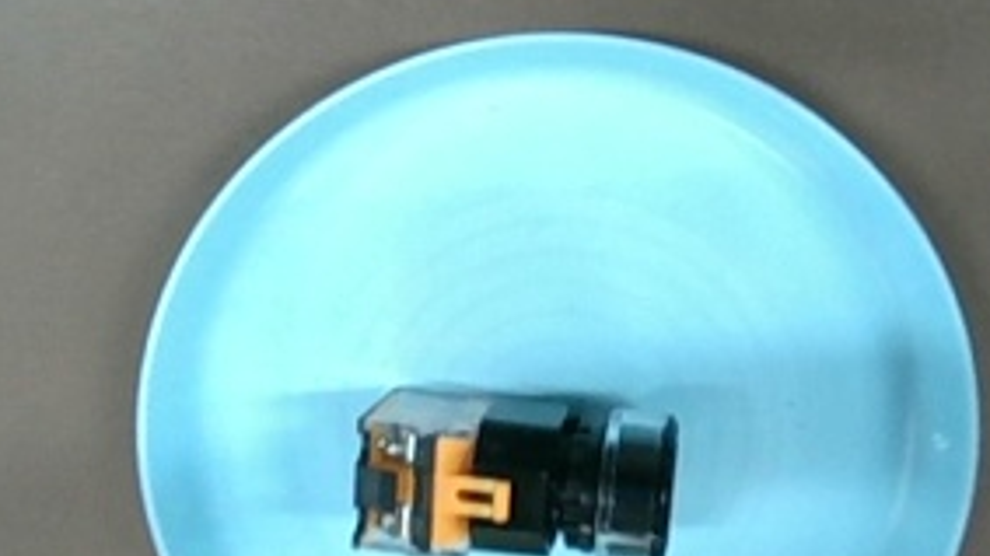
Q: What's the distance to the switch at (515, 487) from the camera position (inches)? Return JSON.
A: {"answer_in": 11.0}
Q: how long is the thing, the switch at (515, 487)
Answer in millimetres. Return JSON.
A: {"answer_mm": 66}
